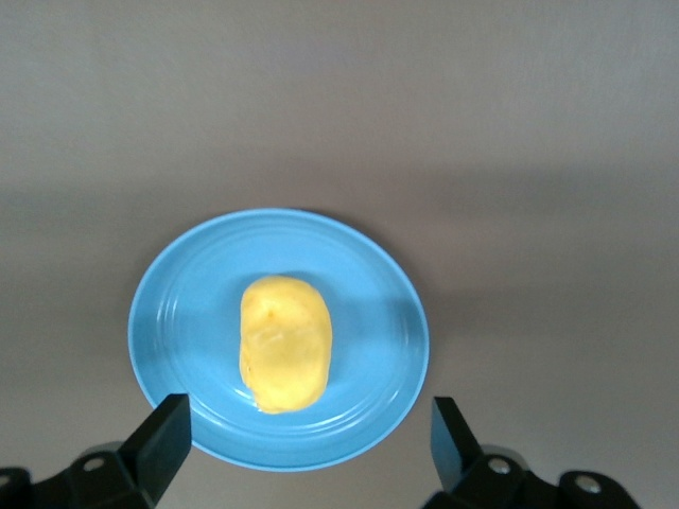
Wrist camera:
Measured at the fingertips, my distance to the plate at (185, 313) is 152 mm.
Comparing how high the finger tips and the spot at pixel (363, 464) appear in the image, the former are higher.
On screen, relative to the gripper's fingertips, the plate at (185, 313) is higher.
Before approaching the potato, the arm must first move 21 mm to the left and 9 mm up.
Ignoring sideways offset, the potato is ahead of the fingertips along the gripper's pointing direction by 79 mm.
